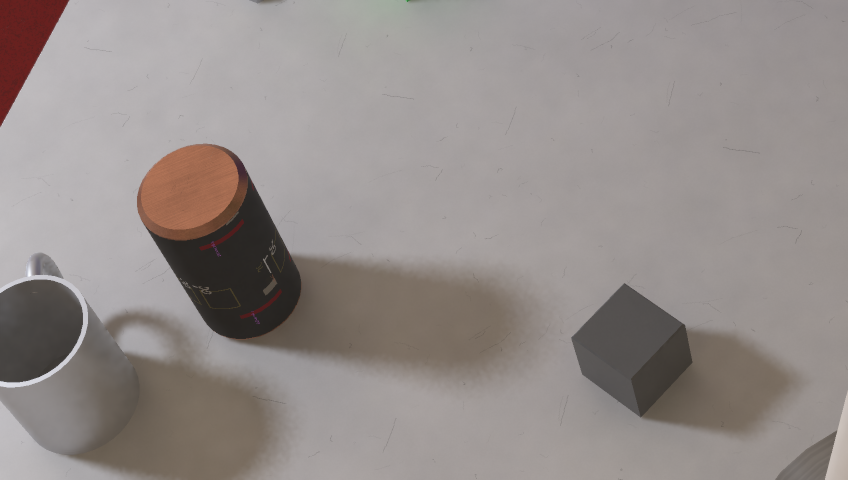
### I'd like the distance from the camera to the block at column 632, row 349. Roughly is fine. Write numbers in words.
One hundred one centimetres.

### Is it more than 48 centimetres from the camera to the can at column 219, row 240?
Yes.

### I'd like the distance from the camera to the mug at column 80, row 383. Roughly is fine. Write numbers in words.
One hundred six centimetres.

